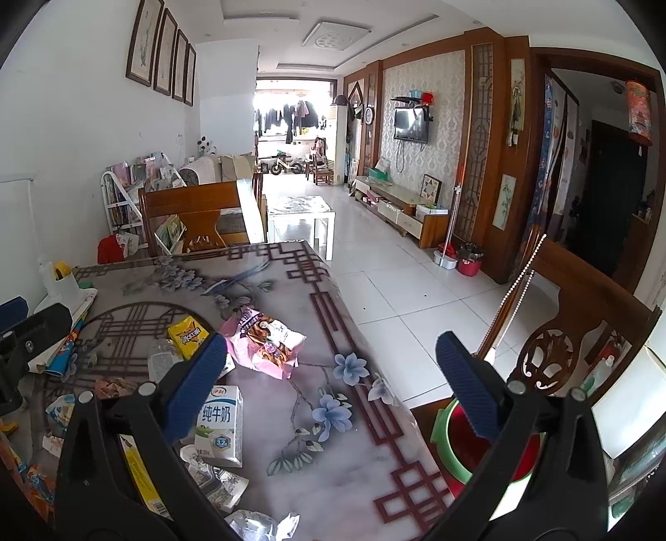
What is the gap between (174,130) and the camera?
184.5 cm

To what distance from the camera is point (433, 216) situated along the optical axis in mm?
2423

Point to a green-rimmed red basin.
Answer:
(479, 443)

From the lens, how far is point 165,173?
1.434 metres

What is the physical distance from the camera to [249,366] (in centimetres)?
35.2

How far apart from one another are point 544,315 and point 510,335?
0.562 meters

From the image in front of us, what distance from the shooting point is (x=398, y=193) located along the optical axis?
3042 millimetres

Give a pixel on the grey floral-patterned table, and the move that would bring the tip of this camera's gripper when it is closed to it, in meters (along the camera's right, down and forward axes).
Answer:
[291, 287], offset (-0.091, 0.024, 0.446)

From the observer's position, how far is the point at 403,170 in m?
3.252

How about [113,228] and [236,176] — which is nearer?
[113,228]

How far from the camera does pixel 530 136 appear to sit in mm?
1389

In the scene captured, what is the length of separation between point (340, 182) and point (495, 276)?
3736mm

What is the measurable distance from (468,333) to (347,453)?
59.51 inches

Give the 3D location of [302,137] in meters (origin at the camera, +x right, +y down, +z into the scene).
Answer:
(-0.635, -2.717, 5.173)

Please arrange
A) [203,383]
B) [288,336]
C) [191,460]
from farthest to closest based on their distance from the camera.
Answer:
[288,336]
[191,460]
[203,383]

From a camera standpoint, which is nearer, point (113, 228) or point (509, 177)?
point (113, 228)

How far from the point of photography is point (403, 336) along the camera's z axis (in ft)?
4.785

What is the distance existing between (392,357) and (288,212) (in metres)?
1.434

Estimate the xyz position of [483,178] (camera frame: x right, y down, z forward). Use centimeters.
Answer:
(136.9, -74.4, 193.5)
